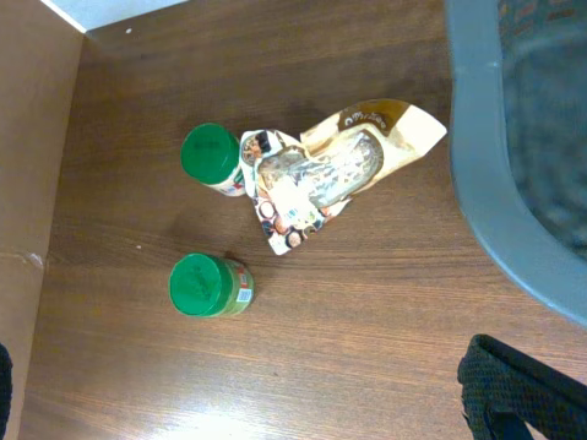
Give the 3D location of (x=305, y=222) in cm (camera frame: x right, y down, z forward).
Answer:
(1.3, 0.3, 45.6)

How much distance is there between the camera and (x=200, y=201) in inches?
20.82

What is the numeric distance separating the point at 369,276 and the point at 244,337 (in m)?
0.164

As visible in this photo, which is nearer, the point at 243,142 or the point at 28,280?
the point at 243,142

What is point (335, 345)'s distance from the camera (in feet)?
1.418

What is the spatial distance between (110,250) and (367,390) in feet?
1.311

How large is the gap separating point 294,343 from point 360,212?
164 mm

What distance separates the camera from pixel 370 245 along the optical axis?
0.440 m

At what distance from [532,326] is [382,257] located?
145 millimetres

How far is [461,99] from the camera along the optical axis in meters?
0.158

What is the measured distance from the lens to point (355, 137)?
0.419 metres

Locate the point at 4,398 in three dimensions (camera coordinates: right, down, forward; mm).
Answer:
(-69, 43, 89)

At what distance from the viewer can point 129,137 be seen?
1.963ft

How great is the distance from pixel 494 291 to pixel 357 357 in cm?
14.8

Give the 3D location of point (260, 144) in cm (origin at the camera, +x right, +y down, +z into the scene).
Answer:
(-3.8, -8.7, 45.4)

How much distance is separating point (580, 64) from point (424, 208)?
0.609 ft

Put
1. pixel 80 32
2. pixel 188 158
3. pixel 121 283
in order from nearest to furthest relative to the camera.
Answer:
pixel 188 158 < pixel 121 283 < pixel 80 32

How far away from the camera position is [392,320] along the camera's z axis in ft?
1.371

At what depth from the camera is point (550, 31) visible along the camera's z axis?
390 mm

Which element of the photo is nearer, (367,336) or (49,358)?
(367,336)

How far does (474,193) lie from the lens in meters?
0.150

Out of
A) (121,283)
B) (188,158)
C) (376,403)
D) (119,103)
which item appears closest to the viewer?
(376,403)
